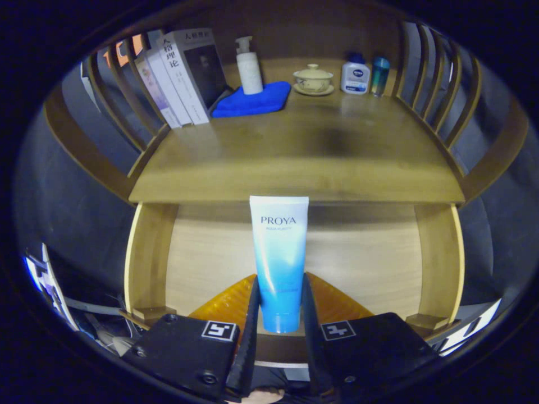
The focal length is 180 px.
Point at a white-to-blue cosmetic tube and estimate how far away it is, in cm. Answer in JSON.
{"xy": [279, 258], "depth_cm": 11.1}
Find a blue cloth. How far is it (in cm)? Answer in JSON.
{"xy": [254, 100], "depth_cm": 29.1}
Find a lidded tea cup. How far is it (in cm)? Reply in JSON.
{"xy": [313, 78], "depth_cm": 26.4}
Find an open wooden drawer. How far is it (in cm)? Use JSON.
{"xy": [357, 264], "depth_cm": 26.2}
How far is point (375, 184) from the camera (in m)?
0.196
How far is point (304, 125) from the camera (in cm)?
26.0
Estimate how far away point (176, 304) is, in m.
0.243
